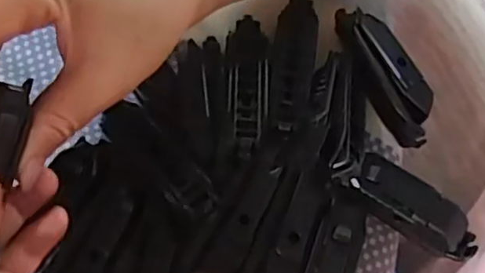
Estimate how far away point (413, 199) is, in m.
0.289
